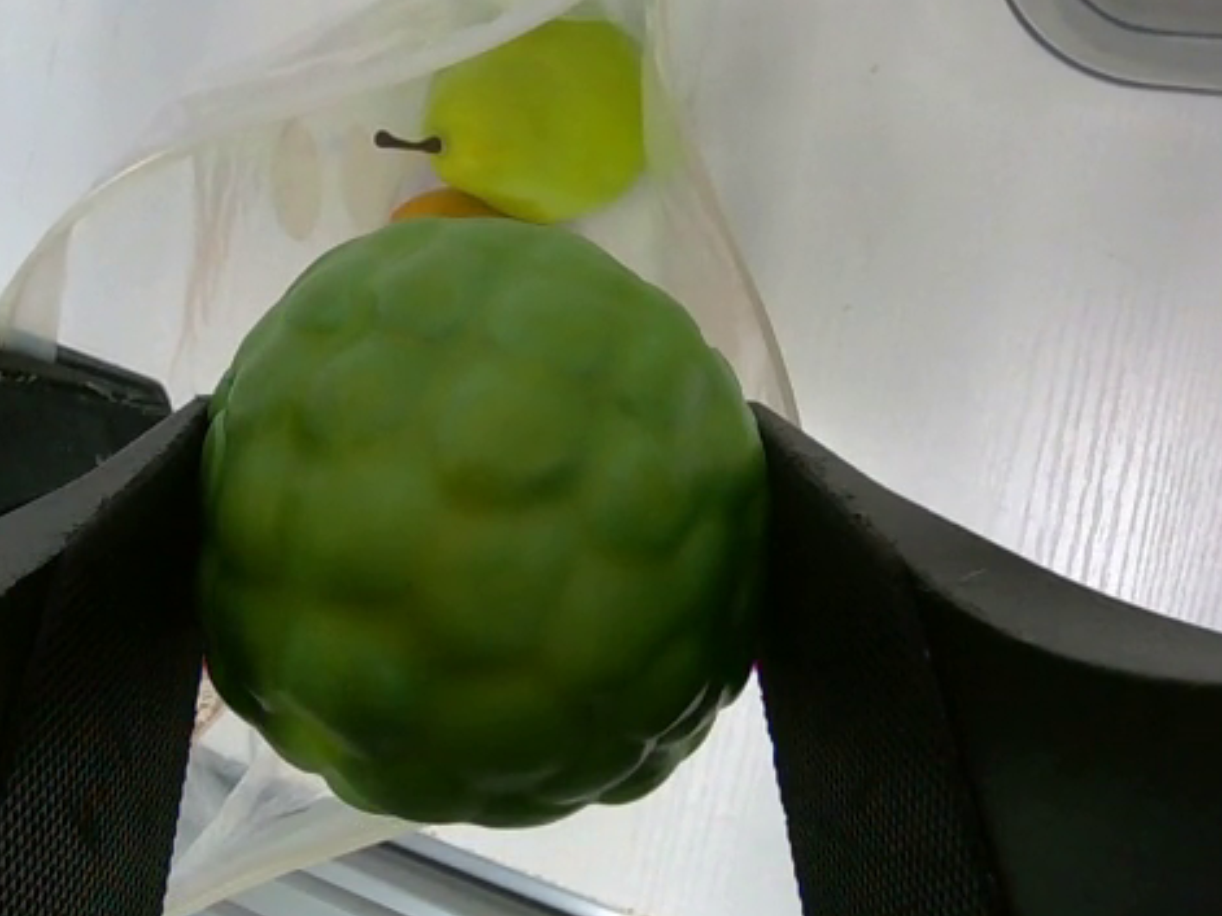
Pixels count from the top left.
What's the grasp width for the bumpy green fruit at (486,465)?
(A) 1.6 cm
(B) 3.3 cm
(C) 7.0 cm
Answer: (C) 7.0 cm
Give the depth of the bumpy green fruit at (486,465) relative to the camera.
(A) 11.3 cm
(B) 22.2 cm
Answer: (A) 11.3 cm
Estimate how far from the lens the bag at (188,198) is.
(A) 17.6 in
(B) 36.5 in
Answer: (A) 17.6 in
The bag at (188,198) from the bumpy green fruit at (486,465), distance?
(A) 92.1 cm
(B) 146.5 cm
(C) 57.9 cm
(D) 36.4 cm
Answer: (D) 36.4 cm
